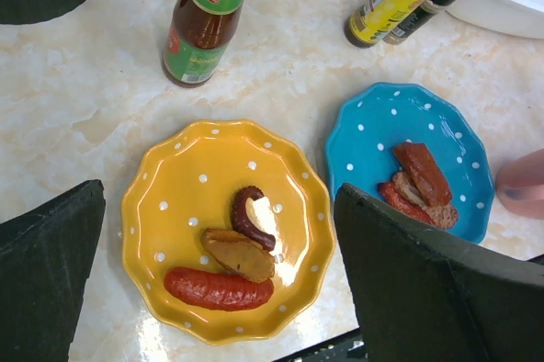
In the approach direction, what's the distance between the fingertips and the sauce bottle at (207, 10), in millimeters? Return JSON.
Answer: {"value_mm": 169}
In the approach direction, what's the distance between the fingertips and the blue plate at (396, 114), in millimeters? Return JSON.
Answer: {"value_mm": 225}
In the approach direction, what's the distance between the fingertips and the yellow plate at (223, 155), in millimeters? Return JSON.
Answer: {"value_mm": 154}
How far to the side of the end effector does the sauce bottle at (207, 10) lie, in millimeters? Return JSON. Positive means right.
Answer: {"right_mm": -6}
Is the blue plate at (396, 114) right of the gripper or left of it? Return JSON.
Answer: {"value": "right"}
